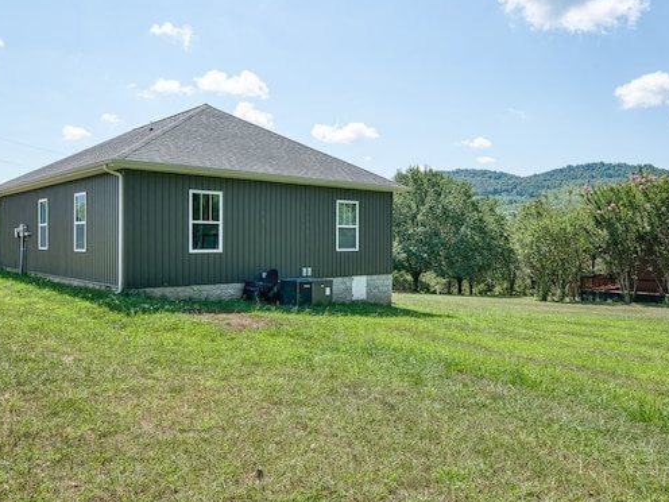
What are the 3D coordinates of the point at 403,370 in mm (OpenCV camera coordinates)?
(769, 1315, 5832)

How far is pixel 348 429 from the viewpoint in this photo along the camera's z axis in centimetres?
402

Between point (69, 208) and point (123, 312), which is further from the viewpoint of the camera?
point (69, 208)

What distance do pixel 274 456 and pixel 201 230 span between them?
8674 millimetres

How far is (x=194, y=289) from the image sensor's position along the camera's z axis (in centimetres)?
1156

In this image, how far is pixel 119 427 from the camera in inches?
157

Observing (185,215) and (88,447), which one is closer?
(88,447)

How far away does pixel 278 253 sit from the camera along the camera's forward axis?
12.7m

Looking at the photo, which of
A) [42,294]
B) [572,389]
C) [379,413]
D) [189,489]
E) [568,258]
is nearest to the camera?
[189,489]

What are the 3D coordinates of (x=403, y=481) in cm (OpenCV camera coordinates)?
(42, 139, 322)

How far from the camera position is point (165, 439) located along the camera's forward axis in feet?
12.4

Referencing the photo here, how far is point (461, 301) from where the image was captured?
66.4ft

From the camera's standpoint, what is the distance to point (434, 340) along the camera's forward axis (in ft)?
26.5

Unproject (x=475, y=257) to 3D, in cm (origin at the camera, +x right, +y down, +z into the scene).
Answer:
(886, 38, 3287)

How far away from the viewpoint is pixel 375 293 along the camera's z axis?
14632 mm

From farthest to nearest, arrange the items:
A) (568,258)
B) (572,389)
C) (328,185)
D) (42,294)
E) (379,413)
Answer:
(568,258), (328,185), (42,294), (572,389), (379,413)

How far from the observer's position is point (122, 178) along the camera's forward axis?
35.1ft

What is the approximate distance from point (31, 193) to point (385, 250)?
1073cm

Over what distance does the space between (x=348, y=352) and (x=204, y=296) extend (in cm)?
583

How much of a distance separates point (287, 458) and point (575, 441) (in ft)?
6.92

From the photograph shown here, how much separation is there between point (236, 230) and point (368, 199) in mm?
4008

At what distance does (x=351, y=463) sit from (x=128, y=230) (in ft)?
28.2

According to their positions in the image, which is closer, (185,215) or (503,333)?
(503,333)
